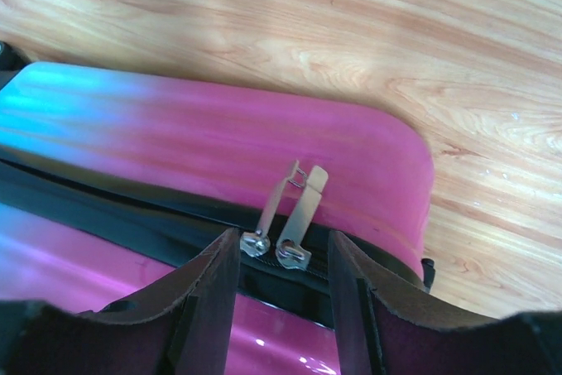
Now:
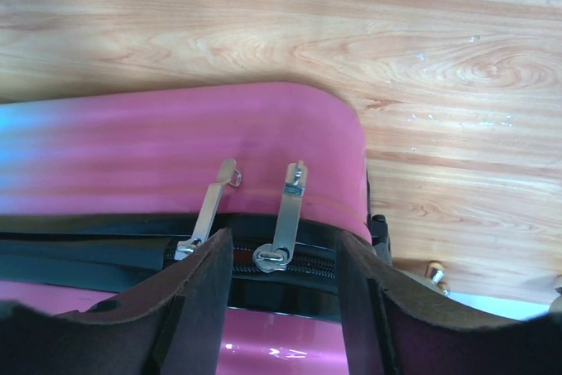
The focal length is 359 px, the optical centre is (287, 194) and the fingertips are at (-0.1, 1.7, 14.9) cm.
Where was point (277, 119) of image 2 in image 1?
[355, 140]
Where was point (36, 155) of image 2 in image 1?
[118, 120]
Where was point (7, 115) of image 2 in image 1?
[100, 79]
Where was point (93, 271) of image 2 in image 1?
[155, 239]
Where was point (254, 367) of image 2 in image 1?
[282, 370]
